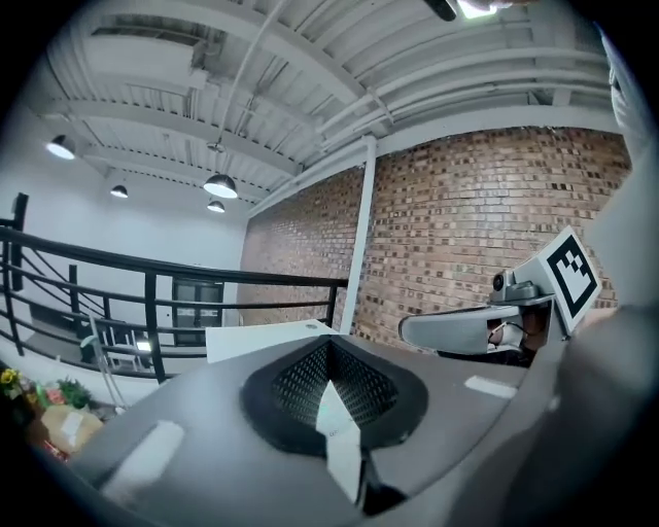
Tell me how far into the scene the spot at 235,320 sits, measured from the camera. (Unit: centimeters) About 532.0cm from the camera.
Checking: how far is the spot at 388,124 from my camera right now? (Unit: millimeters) That's 1399mm.
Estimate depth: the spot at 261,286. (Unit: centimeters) Its depth is about 353.9cm.
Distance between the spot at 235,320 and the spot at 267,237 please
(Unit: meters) Looks like 3.996m.
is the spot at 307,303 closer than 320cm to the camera Yes
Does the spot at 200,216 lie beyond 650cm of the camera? No
